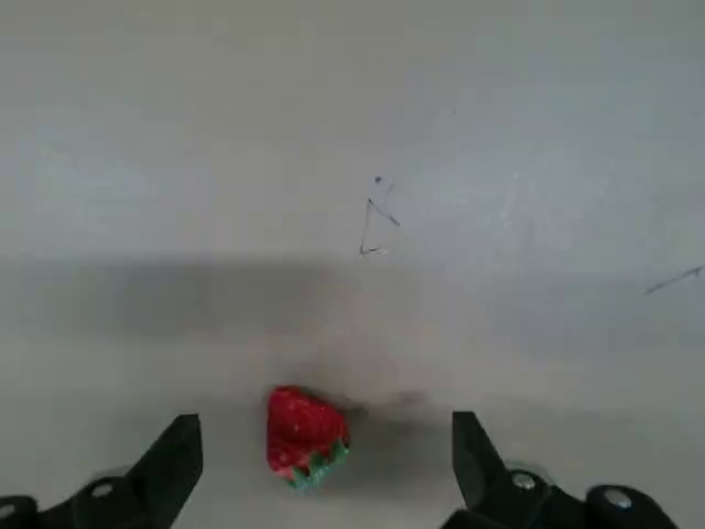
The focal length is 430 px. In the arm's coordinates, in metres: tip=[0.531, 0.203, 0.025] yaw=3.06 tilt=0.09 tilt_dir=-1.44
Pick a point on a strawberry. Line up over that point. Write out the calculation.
Strawberry: pixel (305, 433)
Where the gripper would land: (331, 411)
Error right in the image: about -0.009 m
Error up in the image: about -0.007 m
Image right, in the arm's axes = (cos(yaw), sin(yaw)) = (cos(3.06), sin(3.06)) = (-0.997, 0.082)
Image up, in the arm's axes = (-sin(yaw), cos(yaw)) = (-0.082, -0.997)
Move = error right * image right + error up * image up = -0.009 * (-0.997, 0.082) + (-0.007) * (-0.082, -0.997) = (0.010, 0.006) m
New position = tip + move = (0.531, 0.203) + (0.010, 0.006) = (0.541, 0.209) m
Distance to move = sqrt(0.010^2 + 0.006^2) = 0.012 m
Lined up before the move (within 0.02 m)? 0.012 < 0.02, so yes
